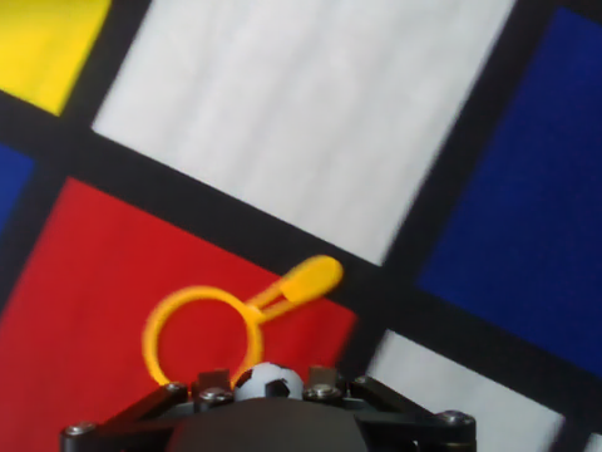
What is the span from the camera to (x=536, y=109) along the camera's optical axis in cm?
29.2

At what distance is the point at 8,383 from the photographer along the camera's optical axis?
297 millimetres

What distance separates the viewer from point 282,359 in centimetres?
29.6

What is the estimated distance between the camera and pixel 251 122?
293 millimetres

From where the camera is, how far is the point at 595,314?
0.29 m

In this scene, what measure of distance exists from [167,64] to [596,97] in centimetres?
21.9

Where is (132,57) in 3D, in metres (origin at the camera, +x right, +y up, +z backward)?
(-0.088, 0.088, -0.292)

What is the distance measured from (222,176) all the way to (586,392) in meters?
0.22

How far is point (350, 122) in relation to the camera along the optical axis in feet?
0.96

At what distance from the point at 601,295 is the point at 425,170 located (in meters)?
0.11

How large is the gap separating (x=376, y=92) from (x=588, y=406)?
0.19 meters

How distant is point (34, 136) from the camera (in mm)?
293

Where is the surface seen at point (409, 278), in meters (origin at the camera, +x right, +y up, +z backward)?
(0.056, -0.027, -0.295)

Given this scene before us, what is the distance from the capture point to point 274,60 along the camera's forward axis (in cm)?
29.2

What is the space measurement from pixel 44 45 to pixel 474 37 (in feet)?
0.73

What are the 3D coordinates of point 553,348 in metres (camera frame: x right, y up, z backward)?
(0.128, -0.062, -0.296)

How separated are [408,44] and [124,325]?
0.678 feet

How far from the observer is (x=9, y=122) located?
11.53 inches
